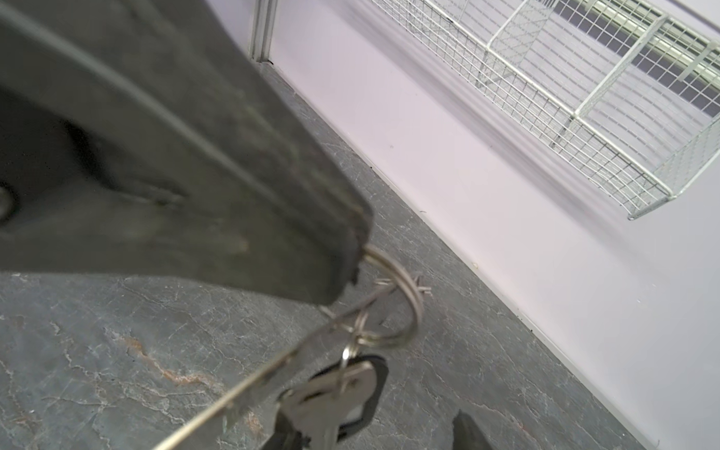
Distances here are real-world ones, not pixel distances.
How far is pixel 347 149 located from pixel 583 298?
481 millimetres

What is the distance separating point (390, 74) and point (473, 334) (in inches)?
17.45

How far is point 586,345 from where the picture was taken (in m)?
0.541

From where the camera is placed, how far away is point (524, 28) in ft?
1.511

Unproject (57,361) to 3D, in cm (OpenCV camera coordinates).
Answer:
(-27.1, 11.6, 32.5)

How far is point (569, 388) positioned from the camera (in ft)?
1.660

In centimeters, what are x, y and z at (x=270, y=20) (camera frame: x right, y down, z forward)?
(-19.3, -41.9, 79.0)

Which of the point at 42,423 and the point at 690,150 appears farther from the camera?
the point at 690,150

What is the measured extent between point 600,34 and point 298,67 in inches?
22.70

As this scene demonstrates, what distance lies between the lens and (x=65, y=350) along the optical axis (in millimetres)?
332

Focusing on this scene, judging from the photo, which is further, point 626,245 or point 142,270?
point 626,245

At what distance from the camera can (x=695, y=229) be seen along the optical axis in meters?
0.410

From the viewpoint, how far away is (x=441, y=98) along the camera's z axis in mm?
589

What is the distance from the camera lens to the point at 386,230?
58.8cm

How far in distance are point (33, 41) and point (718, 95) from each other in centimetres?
50.8

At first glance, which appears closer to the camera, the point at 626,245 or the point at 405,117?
the point at 626,245

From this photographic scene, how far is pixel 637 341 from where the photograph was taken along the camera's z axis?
1.607 feet
